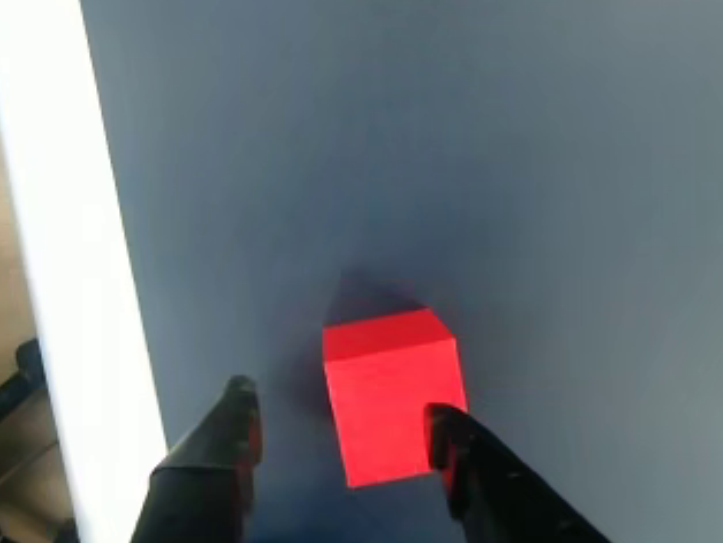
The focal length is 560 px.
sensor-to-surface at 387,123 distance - 8 inches
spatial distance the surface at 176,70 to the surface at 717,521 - 10 inches
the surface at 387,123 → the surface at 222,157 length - 2 inches
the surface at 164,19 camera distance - 7 inches
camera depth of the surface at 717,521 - 8 inches
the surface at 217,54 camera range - 7 inches
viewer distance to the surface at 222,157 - 8 inches
